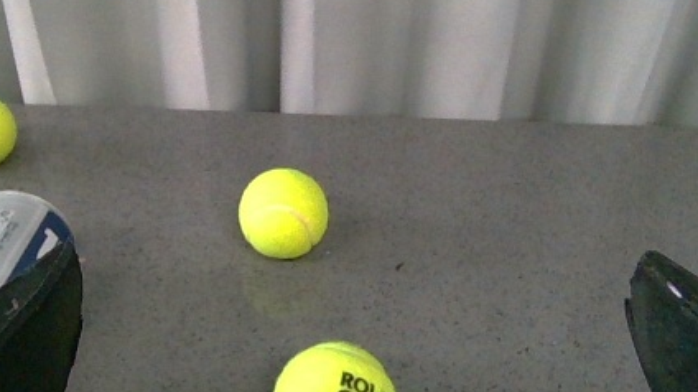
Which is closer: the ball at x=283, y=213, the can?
The can.
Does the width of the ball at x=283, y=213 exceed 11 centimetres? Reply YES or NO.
NO.
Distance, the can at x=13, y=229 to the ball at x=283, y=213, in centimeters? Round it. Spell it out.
Eighteen centimetres.
